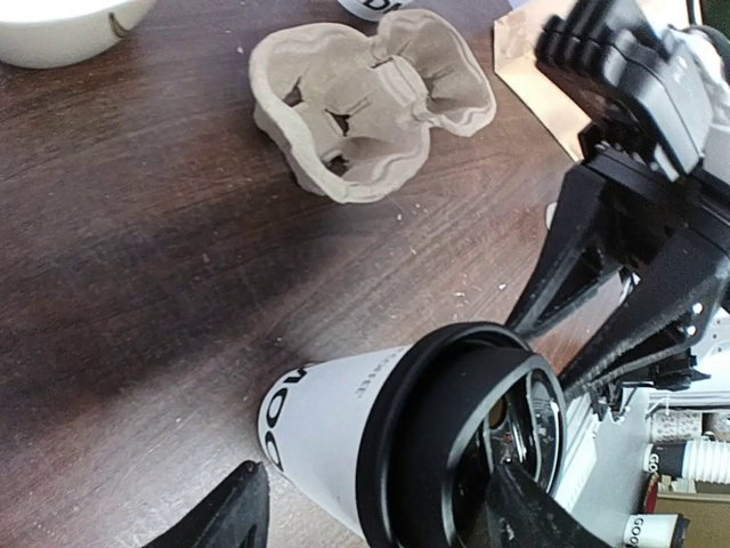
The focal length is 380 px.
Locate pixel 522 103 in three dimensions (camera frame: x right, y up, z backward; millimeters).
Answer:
(185, 228, -421)

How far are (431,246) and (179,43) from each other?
0.701 ft

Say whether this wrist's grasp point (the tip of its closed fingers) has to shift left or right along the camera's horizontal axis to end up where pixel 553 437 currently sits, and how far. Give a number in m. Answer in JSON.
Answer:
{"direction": "right", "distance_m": 0.061}

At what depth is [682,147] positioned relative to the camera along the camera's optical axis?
68mm

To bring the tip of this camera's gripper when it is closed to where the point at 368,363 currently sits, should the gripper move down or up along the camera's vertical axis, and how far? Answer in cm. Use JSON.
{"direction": "up", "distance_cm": 2.4}

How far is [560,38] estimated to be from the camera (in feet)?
0.22

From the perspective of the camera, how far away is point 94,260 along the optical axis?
0.14 meters

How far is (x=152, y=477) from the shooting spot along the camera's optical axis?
0.462 ft

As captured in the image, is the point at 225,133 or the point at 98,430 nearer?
the point at 98,430

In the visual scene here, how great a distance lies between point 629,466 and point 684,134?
0.71m

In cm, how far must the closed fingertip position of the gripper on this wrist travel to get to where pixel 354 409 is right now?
3.0

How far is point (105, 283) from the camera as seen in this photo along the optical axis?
0.14 m

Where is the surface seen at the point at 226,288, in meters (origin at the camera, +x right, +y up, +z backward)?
(-0.073, -0.001, -0.178)

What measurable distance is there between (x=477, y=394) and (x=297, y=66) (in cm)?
18.3

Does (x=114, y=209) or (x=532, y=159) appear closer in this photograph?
(x=114, y=209)

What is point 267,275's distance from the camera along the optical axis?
0.19 metres

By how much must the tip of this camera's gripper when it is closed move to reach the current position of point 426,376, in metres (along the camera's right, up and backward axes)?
(0.013, 0.028, -0.012)

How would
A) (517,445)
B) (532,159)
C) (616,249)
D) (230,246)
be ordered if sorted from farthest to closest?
(532,159) → (230,246) → (616,249) → (517,445)

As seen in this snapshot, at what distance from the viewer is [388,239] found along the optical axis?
24.7 centimetres

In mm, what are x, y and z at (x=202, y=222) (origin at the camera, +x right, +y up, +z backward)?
(-85, 31, -174)

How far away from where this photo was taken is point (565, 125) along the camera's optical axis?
440 millimetres

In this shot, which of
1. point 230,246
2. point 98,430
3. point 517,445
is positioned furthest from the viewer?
point 230,246

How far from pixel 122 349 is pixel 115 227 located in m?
0.06

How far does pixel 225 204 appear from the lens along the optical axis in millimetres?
182

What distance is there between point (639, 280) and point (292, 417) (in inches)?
5.55

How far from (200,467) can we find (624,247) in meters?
0.23

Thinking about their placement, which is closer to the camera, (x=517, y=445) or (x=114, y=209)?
(x=517, y=445)
